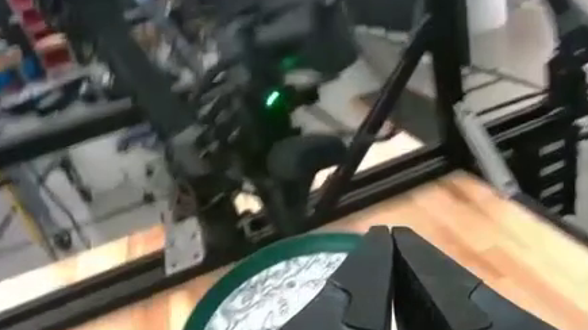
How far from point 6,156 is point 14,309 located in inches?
16.47

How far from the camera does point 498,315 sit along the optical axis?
0.06 metres

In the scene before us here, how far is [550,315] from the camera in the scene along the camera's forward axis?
1.270ft

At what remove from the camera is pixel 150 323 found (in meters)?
0.55

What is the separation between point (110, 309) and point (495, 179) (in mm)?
539

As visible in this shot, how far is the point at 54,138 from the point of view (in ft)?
3.05

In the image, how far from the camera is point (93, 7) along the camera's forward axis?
43.8 centimetres

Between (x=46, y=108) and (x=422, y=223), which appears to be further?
(x=46, y=108)

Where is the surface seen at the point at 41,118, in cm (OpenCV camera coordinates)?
(-51.5, -9.6, 97.3)

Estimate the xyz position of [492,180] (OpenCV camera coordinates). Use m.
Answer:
(0.282, 0.022, 0.590)

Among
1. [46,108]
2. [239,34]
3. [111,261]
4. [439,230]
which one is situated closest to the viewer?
[239,34]

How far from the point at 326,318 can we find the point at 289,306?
435mm

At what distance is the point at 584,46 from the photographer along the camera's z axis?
62.6 centimetres

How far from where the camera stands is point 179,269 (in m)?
0.60

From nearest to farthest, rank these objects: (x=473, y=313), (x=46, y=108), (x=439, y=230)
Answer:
(x=473, y=313) < (x=439, y=230) < (x=46, y=108)

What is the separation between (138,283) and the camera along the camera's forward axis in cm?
60.7

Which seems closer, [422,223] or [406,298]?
[406,298]

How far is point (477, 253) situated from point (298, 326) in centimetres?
48.7

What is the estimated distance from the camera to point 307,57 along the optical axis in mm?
356

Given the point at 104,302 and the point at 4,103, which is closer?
the point at 104,302

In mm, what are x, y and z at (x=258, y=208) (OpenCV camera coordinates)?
(-47, 62, 627)

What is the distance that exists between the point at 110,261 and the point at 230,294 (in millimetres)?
267

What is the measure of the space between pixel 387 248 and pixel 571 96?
0.74 metres
